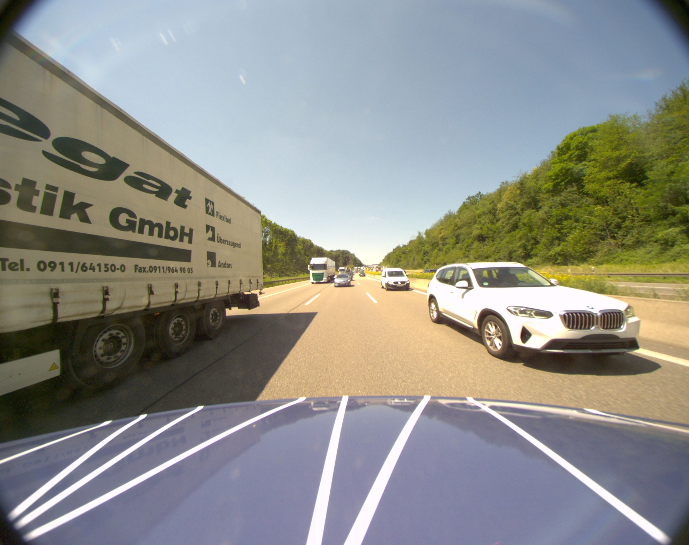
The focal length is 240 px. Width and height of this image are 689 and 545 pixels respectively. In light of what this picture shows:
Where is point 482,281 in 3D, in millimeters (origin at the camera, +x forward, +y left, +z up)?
(6883, -3889, -175)

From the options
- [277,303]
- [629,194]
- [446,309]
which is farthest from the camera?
[629,194]

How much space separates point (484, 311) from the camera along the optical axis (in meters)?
4.92

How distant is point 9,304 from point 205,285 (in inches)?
127

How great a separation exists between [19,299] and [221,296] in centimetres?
377

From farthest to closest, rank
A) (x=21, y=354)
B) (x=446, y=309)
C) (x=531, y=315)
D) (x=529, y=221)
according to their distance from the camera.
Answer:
(x=529, y=221)
(x=446, y=309)
(x=531, y=315)
(x=21, y=354)

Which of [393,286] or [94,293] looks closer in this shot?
[94,293]

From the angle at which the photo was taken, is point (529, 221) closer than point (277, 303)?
No

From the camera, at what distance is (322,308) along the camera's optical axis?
11.4 metres

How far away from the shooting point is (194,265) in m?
5.15

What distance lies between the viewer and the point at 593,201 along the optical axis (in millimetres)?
39756

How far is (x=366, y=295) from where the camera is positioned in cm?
1682

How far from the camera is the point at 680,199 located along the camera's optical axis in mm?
27432

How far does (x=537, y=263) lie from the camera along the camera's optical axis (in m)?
42.3

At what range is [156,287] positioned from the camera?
4.04m

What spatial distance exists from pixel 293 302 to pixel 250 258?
6175 mm

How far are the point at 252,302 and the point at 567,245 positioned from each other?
44.7 metres

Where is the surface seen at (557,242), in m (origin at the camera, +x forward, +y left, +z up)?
(38.41, -33.52, 5.11)

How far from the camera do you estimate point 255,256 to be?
857 centimetres

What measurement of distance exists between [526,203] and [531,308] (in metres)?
65.1

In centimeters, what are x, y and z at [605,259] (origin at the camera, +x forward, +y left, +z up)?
(3113, -3342, 195)

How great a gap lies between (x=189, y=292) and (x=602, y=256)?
44.1 meters
